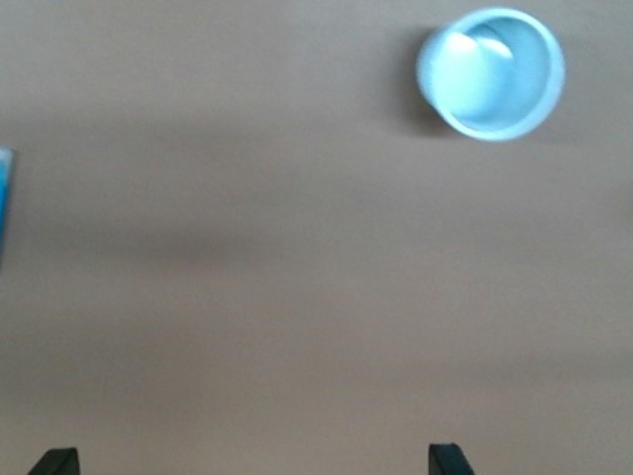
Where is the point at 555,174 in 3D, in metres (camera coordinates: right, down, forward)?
(0.215, -0.056, 0.537)

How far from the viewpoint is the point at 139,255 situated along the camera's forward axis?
0.56m

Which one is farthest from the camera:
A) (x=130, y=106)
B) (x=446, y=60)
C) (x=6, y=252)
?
(x=6, y=252)

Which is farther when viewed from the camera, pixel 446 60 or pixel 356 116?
pixel 356 116

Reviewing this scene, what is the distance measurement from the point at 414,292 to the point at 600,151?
0.681ft

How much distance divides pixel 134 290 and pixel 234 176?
0.505ft

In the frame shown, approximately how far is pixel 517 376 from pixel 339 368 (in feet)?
0.58

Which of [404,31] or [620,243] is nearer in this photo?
[404,31]

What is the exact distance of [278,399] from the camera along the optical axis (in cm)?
60.8

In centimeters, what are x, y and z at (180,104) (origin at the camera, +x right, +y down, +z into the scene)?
(-12.1, -11.9, 52.3)

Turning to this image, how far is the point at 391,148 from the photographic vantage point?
532 mm

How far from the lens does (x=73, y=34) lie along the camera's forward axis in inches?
19.93

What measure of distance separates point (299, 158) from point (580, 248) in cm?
27.4

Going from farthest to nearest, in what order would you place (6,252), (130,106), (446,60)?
1. (6,252)
2. (130,106)
3. (446,60)

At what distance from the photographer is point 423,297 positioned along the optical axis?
1.879 feet

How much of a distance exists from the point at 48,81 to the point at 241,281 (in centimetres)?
25.3

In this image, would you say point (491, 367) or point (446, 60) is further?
point (491, 367)

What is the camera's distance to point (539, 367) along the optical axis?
0.59 m

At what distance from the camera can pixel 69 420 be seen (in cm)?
62.0

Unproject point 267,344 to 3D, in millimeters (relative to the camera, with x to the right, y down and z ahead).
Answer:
(-49, 107, 590)

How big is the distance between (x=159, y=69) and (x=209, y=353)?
0.914 feet

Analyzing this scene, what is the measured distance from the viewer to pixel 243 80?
516 millimetres

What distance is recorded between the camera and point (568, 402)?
23.75 inches
